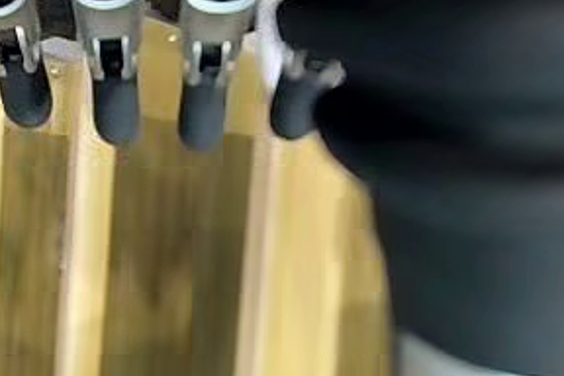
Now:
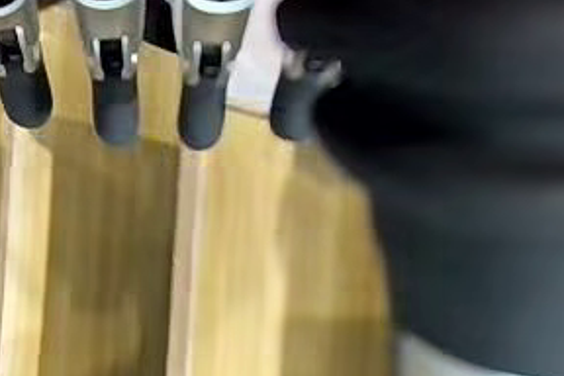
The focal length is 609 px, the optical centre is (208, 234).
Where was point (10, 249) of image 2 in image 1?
[75, 239]
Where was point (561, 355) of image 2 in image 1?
on the gripper
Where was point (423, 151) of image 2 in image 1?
on the gripper
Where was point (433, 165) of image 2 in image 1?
on the gripper
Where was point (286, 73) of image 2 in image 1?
on the gripper
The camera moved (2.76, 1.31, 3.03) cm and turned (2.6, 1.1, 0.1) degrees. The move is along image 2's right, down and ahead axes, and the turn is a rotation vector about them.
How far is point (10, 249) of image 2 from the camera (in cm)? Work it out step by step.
In image 1: (75, 239)
Lens distortion: small
Without the rotation = (75, 239) rotated by (-2.6, -1.1, -0.1) degrees = (63, 267)
Disparity in x = 63 - 10 = 53 px
Pixels from centre = 63 - 208 = -145 px
Depth = (focal length × move right - pixels from centre × move ahead) / disparity = (609 × 2.76 - (-145) × 3.03) / 53 = (1680.84 - (-439.35)) / 53 = 2120.19 / 53 = 40.0 cm
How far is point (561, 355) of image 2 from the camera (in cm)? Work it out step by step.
In image 1: it moves with the camera, so can't triangulate
Depth ≈ 6.8 cm
